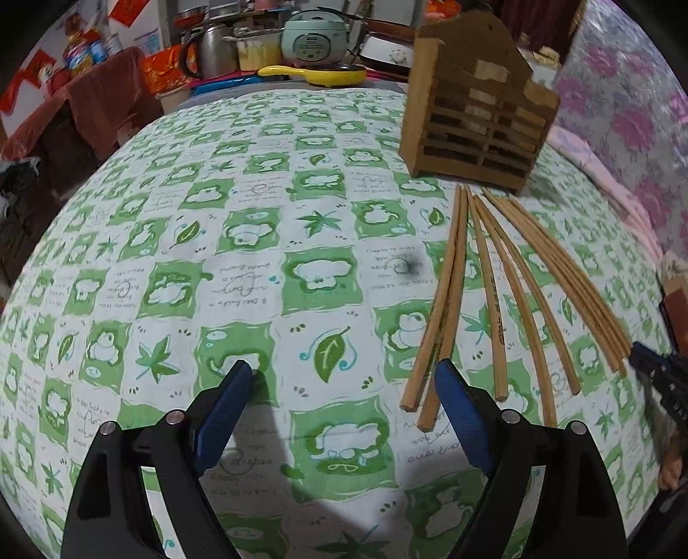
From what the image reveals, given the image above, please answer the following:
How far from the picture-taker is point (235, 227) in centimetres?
17.2

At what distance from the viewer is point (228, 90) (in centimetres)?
49.9

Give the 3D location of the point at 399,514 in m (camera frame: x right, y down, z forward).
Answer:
(0.024, 0.097, 0.084)

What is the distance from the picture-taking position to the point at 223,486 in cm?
8.3

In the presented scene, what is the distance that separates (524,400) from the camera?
0.383 feet

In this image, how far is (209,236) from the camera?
0.544 feet

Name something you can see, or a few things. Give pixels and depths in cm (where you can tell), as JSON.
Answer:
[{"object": "chopsticks", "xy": [494, 293], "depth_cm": 15.7}, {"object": "kettle", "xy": [214, 47]}, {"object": "yellow pan", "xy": [318, 75], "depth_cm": 45.2}, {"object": "rice cooker", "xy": [313, 38]}, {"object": "holder", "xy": [477, 125], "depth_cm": 18.6}]

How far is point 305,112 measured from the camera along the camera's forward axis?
12.61 inches

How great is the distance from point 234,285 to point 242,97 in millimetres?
490

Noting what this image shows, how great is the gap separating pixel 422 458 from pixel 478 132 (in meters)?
0.260

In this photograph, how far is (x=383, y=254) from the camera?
0.168 m

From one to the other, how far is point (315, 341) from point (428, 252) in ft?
0.322

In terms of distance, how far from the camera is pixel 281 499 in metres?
0.085

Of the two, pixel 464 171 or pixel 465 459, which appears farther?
pixel 464 171

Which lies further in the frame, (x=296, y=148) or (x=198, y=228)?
(x=296, y=148)

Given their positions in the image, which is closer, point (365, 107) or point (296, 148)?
point (296, 148)

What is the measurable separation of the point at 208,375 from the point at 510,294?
0.633 feet

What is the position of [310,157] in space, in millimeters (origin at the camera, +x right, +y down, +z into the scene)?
(-34, -133, 235)
